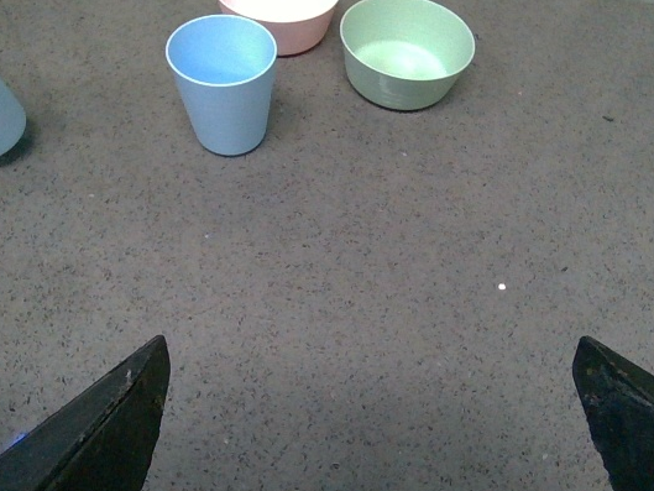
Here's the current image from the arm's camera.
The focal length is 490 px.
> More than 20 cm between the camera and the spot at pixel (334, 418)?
yes
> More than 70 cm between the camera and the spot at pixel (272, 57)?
no
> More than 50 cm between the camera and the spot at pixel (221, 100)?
no
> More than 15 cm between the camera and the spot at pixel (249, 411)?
yes
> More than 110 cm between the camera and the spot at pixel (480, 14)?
no
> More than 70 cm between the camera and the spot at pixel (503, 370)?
no
